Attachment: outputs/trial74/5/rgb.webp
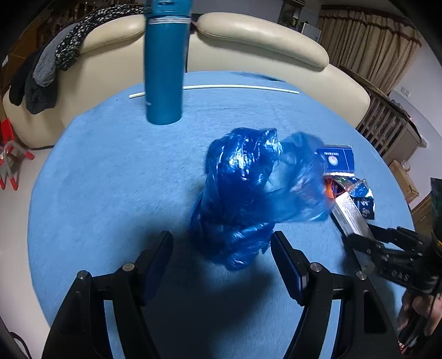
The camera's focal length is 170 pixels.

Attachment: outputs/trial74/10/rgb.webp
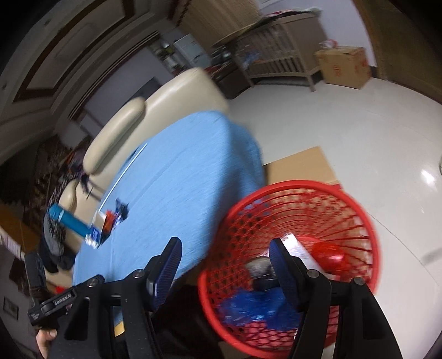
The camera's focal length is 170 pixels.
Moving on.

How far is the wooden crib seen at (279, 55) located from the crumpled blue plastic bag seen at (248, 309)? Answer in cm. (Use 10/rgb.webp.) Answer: 203.9
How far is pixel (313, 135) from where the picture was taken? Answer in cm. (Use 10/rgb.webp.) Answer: 102.9
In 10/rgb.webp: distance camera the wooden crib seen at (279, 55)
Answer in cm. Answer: 128.0
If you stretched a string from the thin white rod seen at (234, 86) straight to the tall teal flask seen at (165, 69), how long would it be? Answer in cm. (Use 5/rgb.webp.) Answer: 27.2
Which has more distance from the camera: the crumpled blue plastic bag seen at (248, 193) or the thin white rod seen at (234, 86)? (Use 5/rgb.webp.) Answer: thin white rod
